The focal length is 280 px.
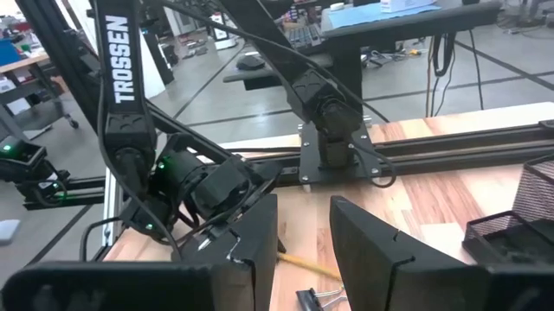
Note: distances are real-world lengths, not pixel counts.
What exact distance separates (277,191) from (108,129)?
0.857 feet

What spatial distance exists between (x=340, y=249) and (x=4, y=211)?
10.196 feet

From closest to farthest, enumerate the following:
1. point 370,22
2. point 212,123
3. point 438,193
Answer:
point 438,193 < point 370,22 < point 212,123

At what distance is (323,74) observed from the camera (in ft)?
1.255

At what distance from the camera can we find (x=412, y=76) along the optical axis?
2.925m

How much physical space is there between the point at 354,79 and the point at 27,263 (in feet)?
6.915

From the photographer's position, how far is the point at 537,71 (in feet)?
8.175

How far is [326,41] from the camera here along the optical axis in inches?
32.31

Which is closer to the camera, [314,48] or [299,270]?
[299,270]

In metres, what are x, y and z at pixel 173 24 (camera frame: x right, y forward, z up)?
(-1.825, 4.859, 2.313)

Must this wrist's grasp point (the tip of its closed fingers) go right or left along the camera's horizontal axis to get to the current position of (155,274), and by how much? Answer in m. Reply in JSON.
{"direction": "left", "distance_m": 0.026}

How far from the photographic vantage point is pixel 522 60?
2739mm

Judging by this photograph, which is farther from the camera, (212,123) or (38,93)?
(38,93)

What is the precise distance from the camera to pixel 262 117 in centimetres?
270.0

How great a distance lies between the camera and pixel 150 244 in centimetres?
42.4

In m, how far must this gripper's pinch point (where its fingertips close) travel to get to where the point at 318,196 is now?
0.335

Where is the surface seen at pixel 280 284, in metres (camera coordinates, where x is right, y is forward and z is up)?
(0.003, 0.325, -0.147)

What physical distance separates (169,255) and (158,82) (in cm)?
406.6

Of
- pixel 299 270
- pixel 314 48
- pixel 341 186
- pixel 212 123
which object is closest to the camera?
pixel 299 270

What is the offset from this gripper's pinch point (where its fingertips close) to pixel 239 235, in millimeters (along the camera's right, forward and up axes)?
(-20, -38, -1)

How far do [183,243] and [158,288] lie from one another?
1.064ft

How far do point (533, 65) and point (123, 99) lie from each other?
11.555 feet

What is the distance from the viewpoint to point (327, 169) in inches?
17.71

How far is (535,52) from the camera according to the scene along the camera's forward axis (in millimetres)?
2824

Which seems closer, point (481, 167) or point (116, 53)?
point (116, 53)

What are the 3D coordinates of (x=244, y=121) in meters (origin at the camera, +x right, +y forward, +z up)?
(-0.326, 2.704, 0.346)

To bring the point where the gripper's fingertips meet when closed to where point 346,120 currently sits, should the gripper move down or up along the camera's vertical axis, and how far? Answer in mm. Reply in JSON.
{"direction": "up", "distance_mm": 71}
